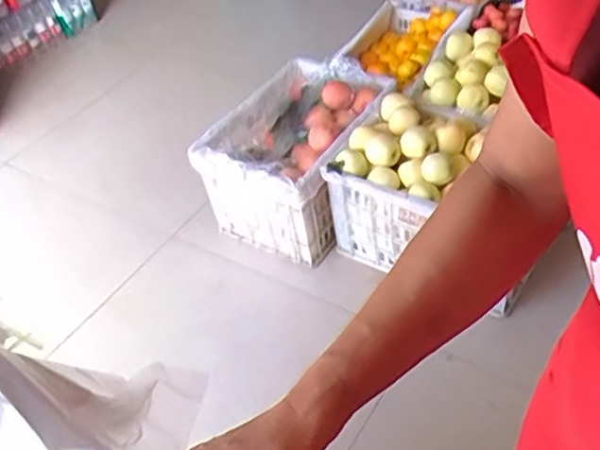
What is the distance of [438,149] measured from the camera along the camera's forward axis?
151.8 centimetres

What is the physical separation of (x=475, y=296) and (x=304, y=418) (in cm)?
14.1

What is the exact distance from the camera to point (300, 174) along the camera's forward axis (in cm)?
159.6

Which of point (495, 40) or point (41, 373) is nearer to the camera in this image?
point (41, 373)

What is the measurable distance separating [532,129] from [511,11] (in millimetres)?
1961

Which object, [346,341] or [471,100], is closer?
[346,341]

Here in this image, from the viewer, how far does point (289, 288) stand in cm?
172.8

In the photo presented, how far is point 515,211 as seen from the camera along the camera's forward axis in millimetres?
412

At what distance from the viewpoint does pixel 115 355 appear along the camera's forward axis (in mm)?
1512

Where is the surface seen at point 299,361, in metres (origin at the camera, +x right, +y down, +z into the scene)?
(-0.002, 0.352, 1.637)

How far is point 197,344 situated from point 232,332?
95mm

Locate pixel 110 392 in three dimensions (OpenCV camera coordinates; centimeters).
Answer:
(-24.3, 21.5, 82.6)

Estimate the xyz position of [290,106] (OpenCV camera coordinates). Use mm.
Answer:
(-28, -355, 1899)

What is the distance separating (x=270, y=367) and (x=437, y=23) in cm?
132.9

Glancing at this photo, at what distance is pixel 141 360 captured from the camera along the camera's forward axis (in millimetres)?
1494

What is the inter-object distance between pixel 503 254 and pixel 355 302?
131.0 cm

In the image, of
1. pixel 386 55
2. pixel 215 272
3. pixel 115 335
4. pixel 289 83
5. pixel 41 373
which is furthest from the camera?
pixel 386 55

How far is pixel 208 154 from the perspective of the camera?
65.68 inches

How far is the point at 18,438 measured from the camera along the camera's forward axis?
730mm

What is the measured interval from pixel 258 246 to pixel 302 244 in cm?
17.6

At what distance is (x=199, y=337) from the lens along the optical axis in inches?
61.58

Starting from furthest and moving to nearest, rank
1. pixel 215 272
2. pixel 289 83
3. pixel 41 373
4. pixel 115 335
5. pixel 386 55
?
pixel 386 55 → pixel 289 83 → pixel 215 272 → pixel 115 335 → pixel 41 373

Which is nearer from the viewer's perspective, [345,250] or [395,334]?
[395,334]
